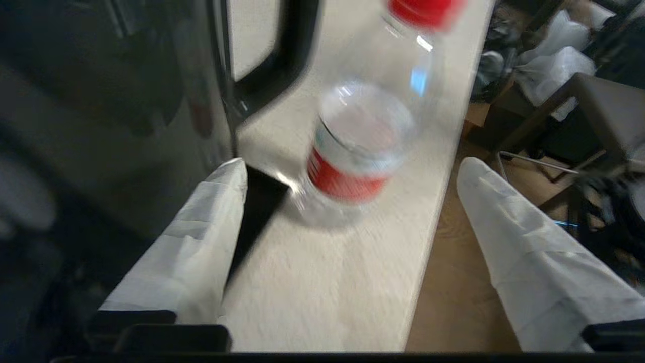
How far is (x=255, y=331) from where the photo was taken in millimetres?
248

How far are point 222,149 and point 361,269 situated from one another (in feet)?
0.558

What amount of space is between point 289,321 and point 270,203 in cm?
10.2

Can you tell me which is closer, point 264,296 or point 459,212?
point 264,296

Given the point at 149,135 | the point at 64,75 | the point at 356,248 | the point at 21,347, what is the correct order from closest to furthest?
the point at 64,75 < the point at 149,135 < the point at 21,347 < the point at 356,248

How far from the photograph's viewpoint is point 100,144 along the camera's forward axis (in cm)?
13.4

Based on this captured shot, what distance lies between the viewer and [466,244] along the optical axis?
1.350m

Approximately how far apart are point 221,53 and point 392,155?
0.116 meters

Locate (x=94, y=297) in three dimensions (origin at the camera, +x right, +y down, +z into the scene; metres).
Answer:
(-0.158, 0.078, 0.225)

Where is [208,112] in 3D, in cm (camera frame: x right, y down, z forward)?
(-6.0, -3.8, 17.1)

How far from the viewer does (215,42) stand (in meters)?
0.152

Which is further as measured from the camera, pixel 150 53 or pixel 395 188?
pixel 395 188

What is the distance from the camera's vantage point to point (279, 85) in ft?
0.729

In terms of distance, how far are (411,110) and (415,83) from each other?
0.017 m

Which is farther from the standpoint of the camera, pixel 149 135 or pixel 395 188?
pixel 395 188

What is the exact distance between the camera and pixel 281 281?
0.275m

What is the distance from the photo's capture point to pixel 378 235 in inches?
12.89

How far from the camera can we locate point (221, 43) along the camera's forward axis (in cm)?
15.8

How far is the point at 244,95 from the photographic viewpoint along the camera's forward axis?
0.219m

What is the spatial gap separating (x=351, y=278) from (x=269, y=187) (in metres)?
0.112

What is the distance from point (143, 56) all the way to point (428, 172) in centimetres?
32.5

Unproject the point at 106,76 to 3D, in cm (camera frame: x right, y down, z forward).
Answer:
(-7.7, -3.9, 11.6)

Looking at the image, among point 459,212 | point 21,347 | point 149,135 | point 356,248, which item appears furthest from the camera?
point 459,212
